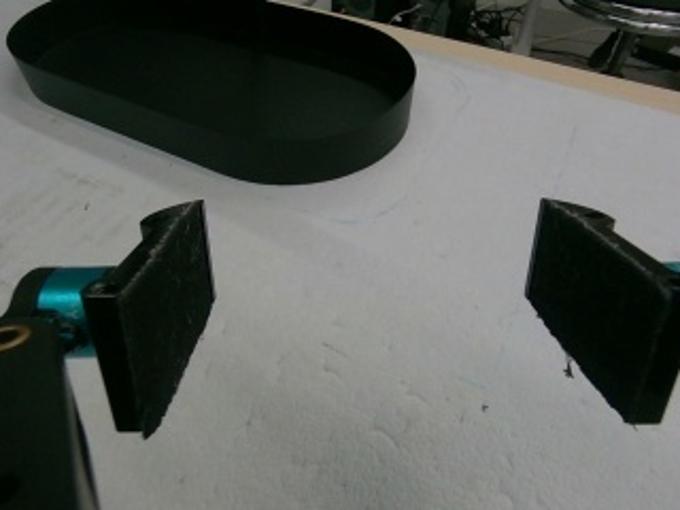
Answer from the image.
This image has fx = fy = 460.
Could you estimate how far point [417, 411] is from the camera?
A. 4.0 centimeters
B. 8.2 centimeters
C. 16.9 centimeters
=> C
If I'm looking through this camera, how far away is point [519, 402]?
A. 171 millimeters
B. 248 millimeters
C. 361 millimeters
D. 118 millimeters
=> A
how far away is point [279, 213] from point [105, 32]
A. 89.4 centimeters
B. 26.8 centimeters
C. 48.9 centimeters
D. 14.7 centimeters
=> B
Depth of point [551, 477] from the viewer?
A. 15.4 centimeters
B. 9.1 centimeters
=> A
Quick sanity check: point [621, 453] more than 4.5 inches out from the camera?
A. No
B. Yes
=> B
